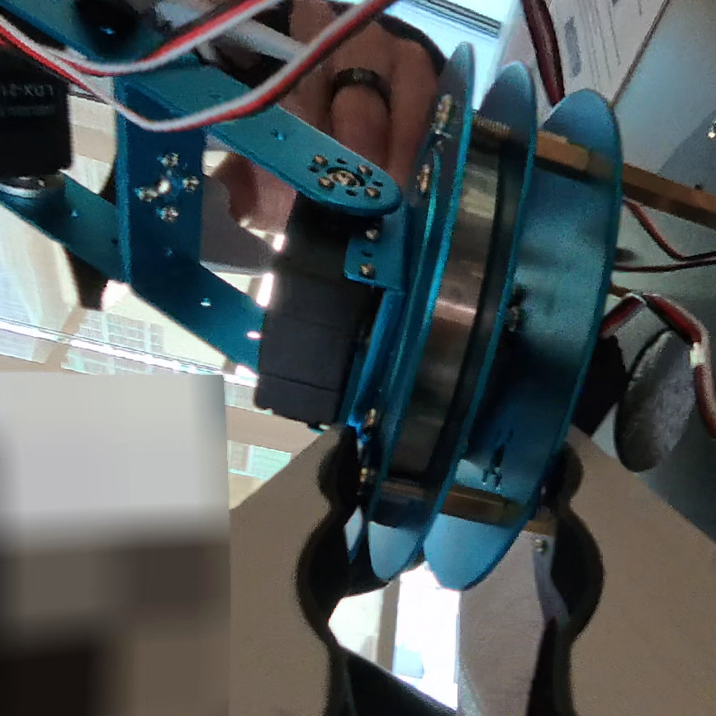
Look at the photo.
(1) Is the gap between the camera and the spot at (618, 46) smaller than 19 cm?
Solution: No
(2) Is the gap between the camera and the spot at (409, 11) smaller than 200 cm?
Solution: No
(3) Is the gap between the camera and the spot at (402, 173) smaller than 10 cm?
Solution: No
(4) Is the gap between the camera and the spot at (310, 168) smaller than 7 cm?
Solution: No
